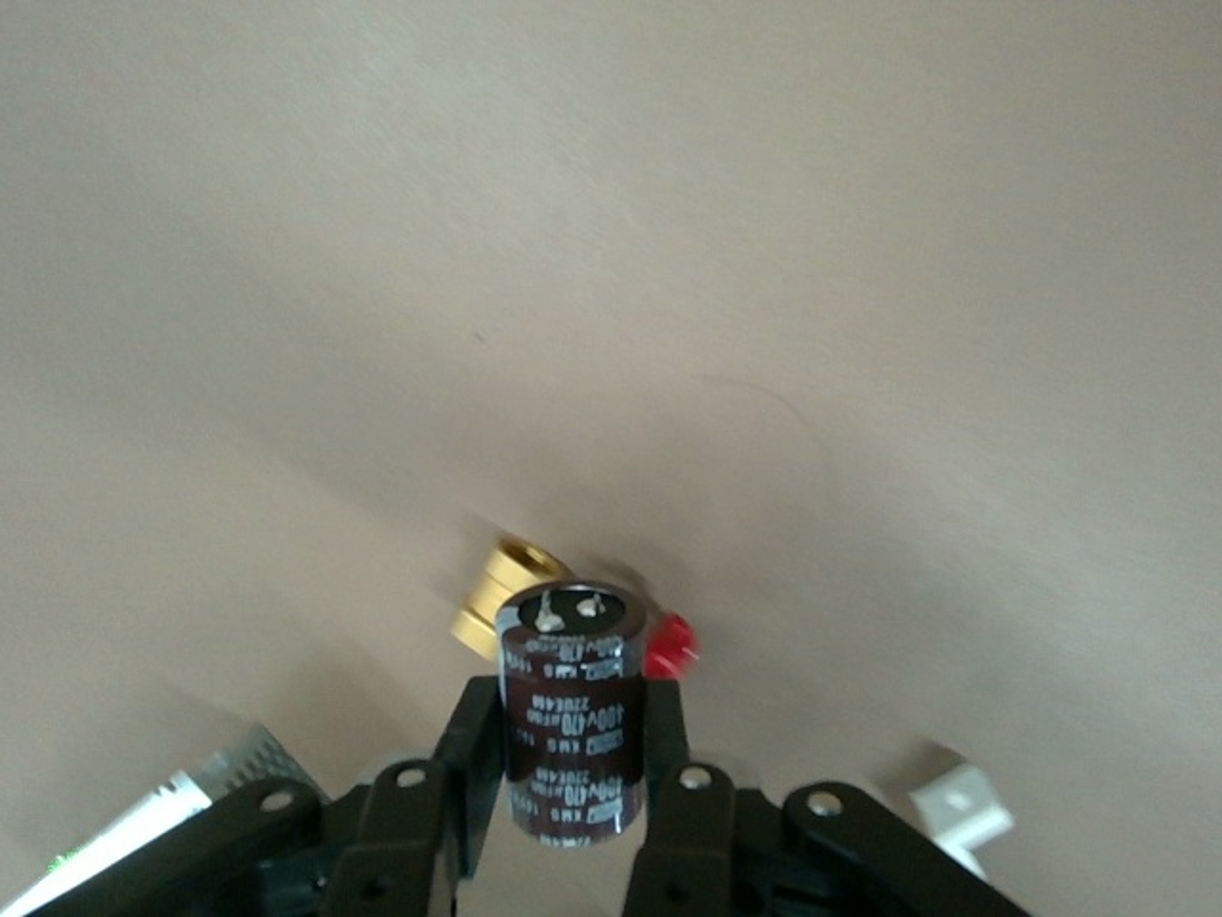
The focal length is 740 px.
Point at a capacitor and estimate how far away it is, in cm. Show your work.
Position in the image: (569, 635)
Opposite edges: (571, 581), (571, 847)
Size in pixels = 847 - 581 = 266 px
Physical size: about 5.2 cm
Depth = focal length * physical size / size in pixels = 740 * 5.2 / 266 = 14.5 cm
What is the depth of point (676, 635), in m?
0.23
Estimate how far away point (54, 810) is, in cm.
28.3
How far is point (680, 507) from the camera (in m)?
0.25
